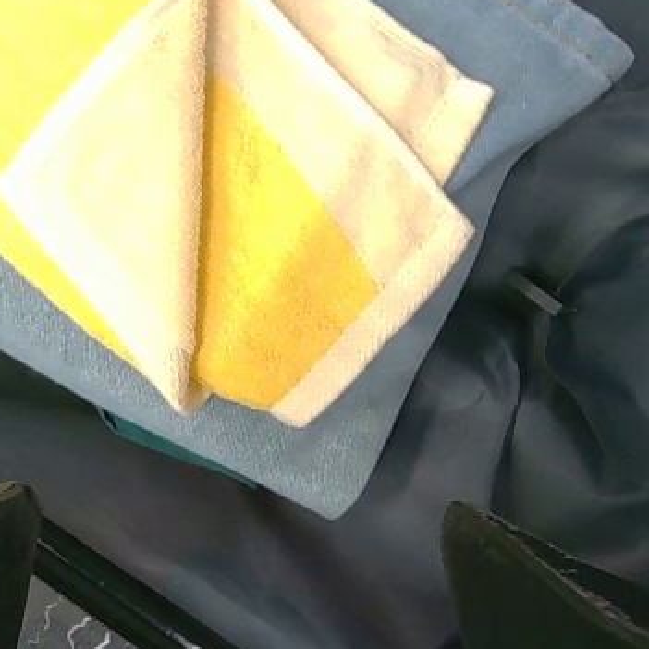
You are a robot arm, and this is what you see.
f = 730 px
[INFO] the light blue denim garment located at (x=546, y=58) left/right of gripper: right
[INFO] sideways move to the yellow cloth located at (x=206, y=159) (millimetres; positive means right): -10
